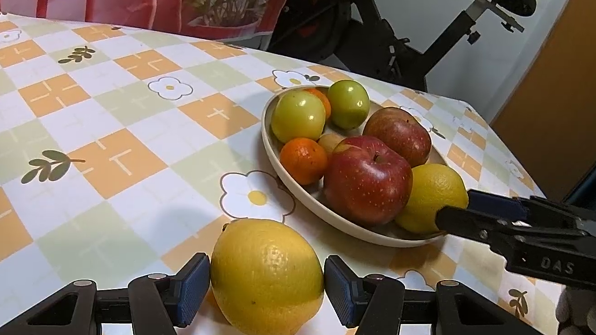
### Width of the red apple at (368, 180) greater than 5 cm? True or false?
true

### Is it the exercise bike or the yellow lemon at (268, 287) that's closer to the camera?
the yellow lemon

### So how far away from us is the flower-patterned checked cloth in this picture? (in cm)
22.0 cm

